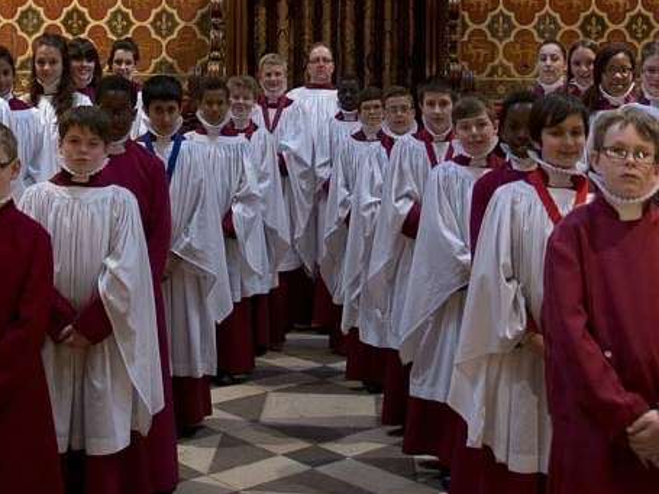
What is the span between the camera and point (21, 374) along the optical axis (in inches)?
125

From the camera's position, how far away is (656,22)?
9127 mm

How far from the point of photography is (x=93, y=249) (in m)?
3.74

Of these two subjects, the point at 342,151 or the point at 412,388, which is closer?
the point at 412,388

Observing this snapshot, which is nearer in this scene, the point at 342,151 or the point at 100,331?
the point at 100,331

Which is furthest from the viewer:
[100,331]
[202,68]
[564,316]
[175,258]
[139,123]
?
[202,68]

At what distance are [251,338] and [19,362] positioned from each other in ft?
12.3

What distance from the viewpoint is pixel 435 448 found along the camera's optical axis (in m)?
5.06

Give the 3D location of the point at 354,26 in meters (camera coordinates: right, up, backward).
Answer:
(0.24, 2.12, -9.78)

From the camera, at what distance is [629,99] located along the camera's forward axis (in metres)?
5.95

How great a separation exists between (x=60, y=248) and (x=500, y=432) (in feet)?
5.59

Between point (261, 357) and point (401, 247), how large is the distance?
207cm

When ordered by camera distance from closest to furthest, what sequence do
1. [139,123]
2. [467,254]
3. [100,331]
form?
[100,331] < [467,254] < [139,123]

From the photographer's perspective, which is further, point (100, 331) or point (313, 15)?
point (313, 15)

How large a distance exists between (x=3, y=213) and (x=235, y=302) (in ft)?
10.9

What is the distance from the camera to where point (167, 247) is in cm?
439

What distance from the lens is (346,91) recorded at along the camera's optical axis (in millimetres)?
7693

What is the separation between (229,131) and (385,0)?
151 inches

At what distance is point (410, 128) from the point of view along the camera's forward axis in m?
6.39

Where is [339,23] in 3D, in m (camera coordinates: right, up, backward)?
(0.10, 2.15, -9.79)

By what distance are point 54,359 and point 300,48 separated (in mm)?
6593

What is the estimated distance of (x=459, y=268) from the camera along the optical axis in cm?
454

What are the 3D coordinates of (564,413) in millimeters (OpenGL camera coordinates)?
(668, -472, -2946)
